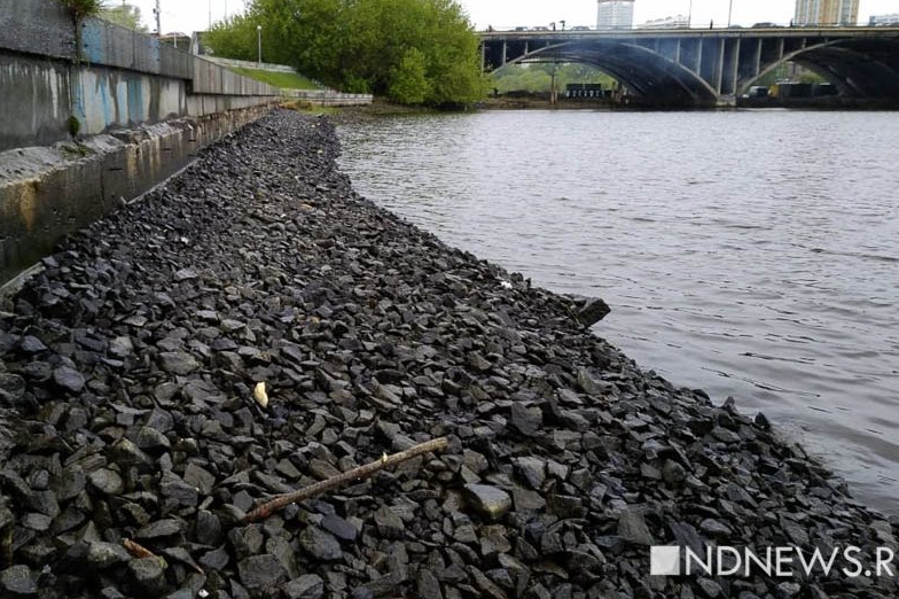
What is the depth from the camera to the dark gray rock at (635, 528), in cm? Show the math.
Opposite edges: (635, 506), (636, 544)
Physical span parallel to the image plane: about 16.4 cm
Span in pixels = sqrt((636 - 635)^2 + (544 - 506)^2) = 38 px
Focal length: about 810 px
Depth = focal length * physical span / span in pixels = 810 * 16.4 / 38 = 349.6 cm
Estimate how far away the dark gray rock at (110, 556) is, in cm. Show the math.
Opposite edges: (86, 556), (130, 556)
Physical span parallel to the image plane: about 14.7 cm
Span in pixels = 130 - 86 = 44 px
Depth = focal length * physical span / span in pixels = 810 * 14.7 / 44 = 270.6 cm
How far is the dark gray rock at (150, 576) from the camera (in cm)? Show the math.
Opposite edges: (151, 555), (151, 597)
Physical span parallel to the image plane: about 13.7 cm
Span in pixels = 597 - 555 = 42 px
Depth = focal length * physical span / span in pixels = 810 * 13.7 / 42 = 264.2 cm
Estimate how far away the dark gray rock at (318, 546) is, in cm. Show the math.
Opposite edges: (299, 534), (343, 556)
Physical span parallel to the image plane: about 18.3 cm
Span in pixels = sqrt((343 - 299)^2 + (556 - 534)^2) = 49 px
Depth = focal length * physical span / span in pixels = 810 * 18.3 / 49 = 302.5 cm
